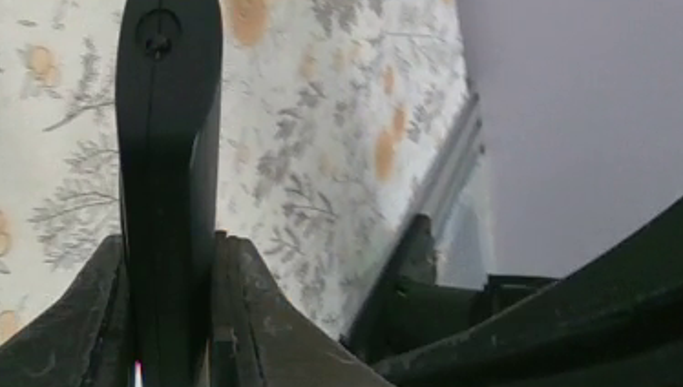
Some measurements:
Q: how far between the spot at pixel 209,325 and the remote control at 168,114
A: 4.7 centimetres.
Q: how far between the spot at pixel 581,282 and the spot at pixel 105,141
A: 18.8 centimetres.
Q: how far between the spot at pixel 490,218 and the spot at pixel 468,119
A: 14.4 centimetres.
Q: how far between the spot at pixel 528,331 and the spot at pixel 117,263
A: 10.5 centimetres.
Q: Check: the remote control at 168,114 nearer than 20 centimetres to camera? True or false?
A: True.
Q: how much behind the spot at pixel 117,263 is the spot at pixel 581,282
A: 6.7 centimetres.
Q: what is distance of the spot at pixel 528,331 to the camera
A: 18.9 centimetres.
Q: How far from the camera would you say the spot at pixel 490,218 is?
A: 89.3 centimetres.
